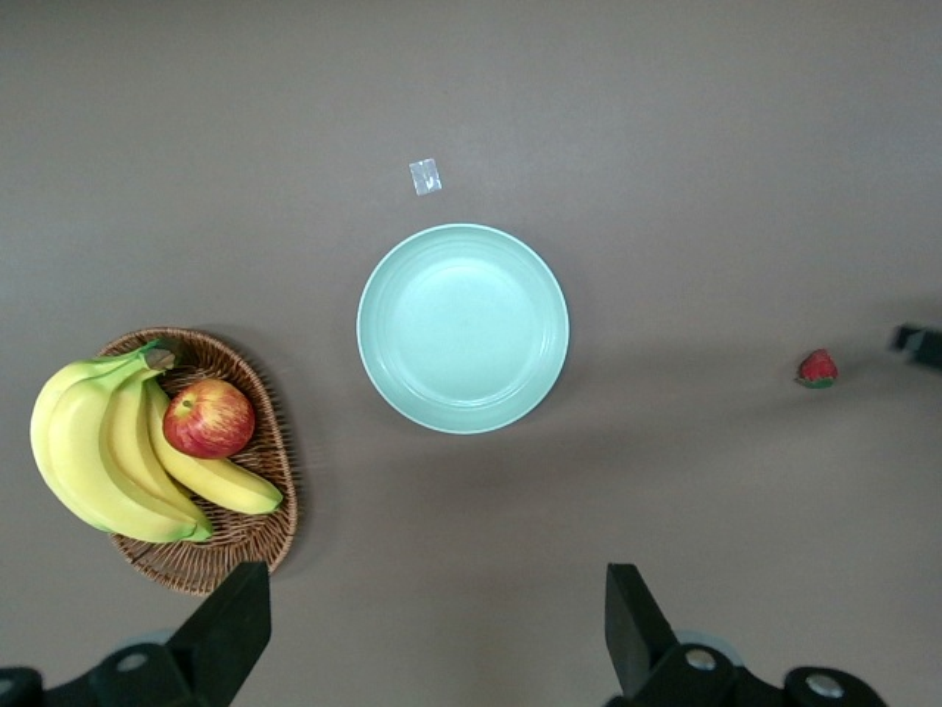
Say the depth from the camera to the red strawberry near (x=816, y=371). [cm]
52.8 centimeters

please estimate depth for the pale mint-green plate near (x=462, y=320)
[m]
0.550 meters

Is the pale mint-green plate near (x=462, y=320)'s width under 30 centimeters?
Yes

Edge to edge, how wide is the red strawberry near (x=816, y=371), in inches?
1.3 inches

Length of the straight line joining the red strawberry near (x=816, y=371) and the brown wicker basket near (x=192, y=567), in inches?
25.7 inches

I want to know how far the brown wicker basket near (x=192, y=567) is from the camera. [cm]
59.5 centimeters

